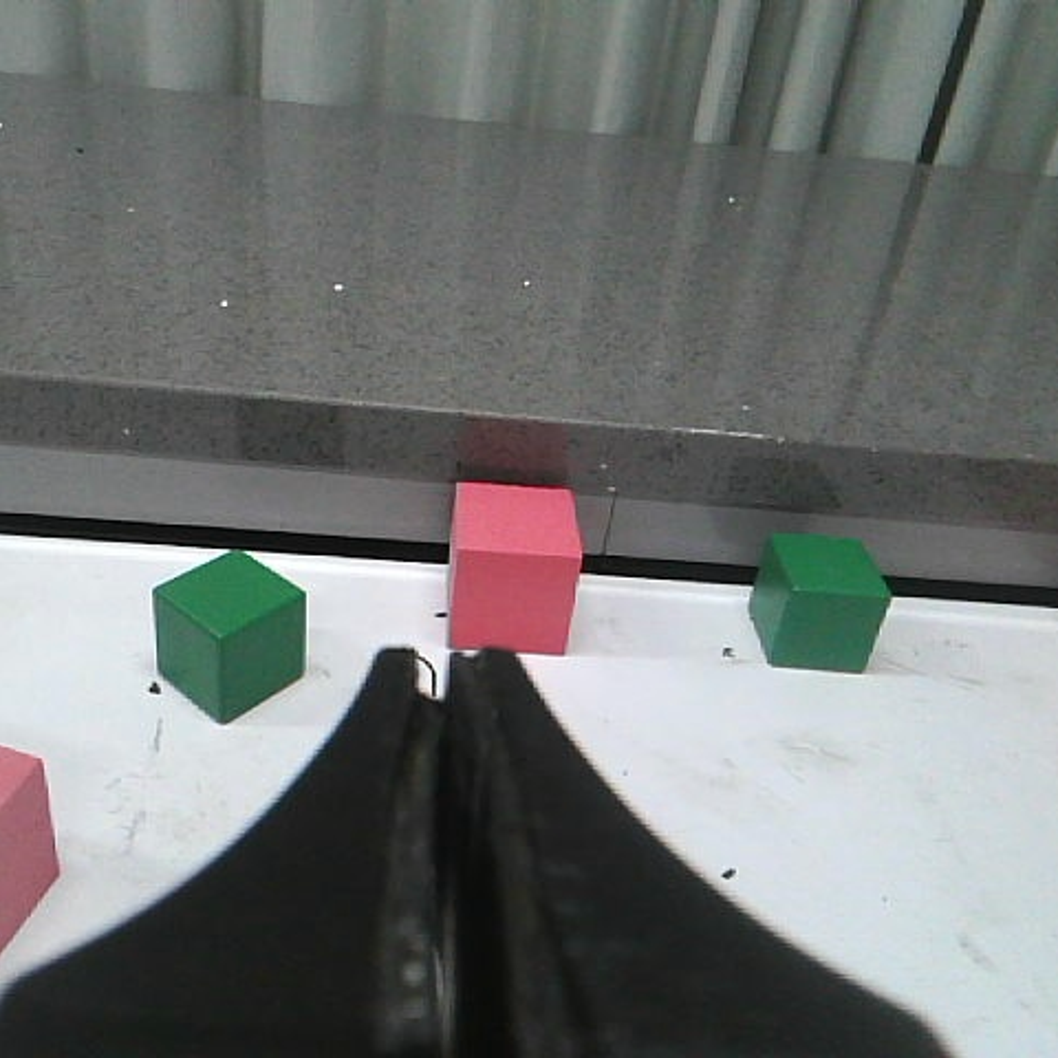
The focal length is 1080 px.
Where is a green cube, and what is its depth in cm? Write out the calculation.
Position in the image: (228, 618)
Opposite edges: (162, 673), (301, 589)
Apparent size = sqrt((301 - 162)^2 + (673 - 589)^2) = 162 px
Physical size ≈ 7.4 cm
Distance = focal length * physical size / apparent size = 1080 * 7.4 / 162 = 49.3 cm
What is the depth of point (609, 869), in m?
0.075
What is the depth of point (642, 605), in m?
0.572
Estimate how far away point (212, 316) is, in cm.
60.9
